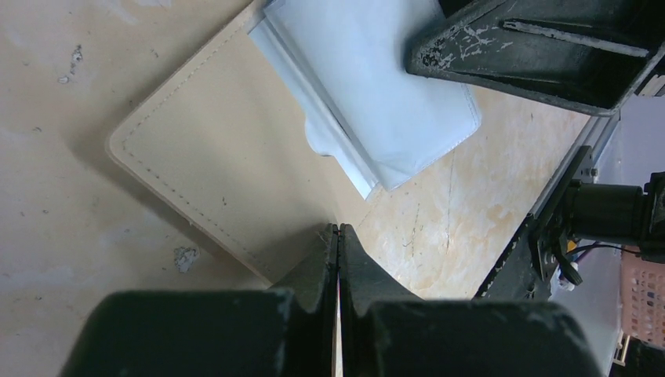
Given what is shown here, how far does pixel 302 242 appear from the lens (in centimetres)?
14.0

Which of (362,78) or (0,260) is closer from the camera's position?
(0,260)

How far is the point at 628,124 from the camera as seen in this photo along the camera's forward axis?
1.885 ft

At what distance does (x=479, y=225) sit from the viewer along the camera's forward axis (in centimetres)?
25.9

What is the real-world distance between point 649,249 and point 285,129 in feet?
1.216

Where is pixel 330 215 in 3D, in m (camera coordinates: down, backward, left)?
(0.012, -0.149, 0.003)

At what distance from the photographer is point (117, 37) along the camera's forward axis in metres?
0.095

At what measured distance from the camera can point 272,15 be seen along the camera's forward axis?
12.0 cm

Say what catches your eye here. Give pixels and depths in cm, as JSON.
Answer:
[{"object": "card holder", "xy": [212, 168], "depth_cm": 11.2}]

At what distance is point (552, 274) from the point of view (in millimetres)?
359

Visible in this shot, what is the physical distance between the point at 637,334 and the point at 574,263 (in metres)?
0.509

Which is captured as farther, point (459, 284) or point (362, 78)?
point (459, 284)

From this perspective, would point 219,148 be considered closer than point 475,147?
Yes

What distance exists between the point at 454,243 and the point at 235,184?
0.170m

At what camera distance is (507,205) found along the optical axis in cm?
29.1

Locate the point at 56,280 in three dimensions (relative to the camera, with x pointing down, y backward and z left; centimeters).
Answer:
(2.5, -9.1, 7.7)

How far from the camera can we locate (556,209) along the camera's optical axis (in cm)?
34.9

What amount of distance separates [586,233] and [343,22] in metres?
0.370
